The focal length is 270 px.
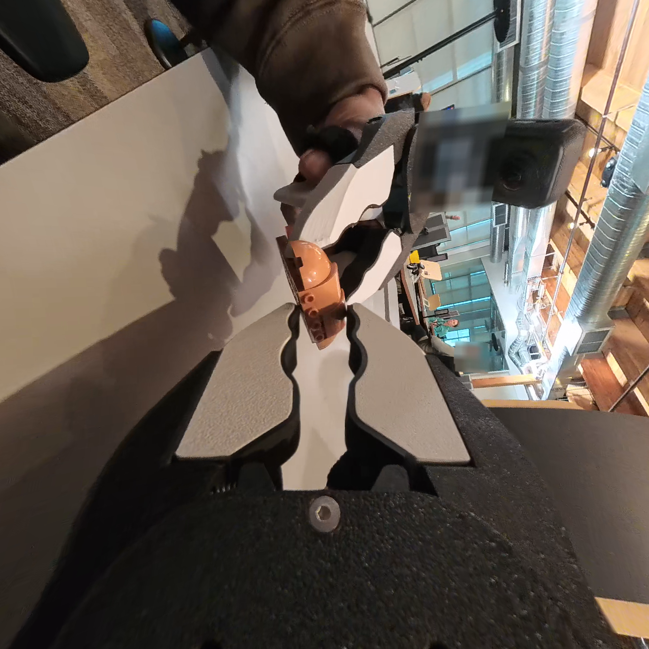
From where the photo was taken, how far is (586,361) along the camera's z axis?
4816 millimetres

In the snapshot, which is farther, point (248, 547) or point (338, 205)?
point (338, 205)

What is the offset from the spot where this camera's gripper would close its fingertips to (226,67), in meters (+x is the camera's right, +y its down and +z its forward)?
(-0.089, -0.227, 0.105)

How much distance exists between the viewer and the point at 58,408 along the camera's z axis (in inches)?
3.98

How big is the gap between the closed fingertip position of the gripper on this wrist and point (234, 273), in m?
0.095

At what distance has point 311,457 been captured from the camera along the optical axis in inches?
10.09

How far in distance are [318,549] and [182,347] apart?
0.445ft

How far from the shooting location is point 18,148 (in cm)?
26.6

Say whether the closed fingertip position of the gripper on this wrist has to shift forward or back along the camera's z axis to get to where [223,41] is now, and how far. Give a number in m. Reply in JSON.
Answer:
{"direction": "forward", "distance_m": 0.080}

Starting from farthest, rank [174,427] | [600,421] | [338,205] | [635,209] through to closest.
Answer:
[635,209], [600,421], [338,205], [174,427]

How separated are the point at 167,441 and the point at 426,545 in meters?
0.059

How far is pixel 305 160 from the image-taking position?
0.537 feet

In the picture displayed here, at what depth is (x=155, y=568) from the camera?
4.3 centimetres

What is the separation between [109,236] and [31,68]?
0.688 ft

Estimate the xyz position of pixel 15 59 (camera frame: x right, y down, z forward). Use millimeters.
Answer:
(-227, -194, 199)

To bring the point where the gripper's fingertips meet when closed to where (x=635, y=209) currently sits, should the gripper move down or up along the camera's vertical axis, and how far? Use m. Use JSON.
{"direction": "up", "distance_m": 0.994}

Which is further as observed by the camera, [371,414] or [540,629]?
[371,414]

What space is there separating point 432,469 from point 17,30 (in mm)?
365

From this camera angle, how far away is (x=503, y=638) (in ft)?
0.124

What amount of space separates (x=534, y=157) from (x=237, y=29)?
0.237 metres

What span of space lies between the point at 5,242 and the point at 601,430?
2.750 feet

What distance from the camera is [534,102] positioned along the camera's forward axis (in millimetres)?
4107

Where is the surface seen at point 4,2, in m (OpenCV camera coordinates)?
(-0.219, -0.220, 0.186)

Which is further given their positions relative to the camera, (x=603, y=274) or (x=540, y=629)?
(x=603, y=274)

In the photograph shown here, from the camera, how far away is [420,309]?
4703 millimetres

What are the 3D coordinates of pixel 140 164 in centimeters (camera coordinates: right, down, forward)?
(-10.2, -8.9, 15.1)

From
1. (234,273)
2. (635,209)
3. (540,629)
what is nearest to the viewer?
(540,629)
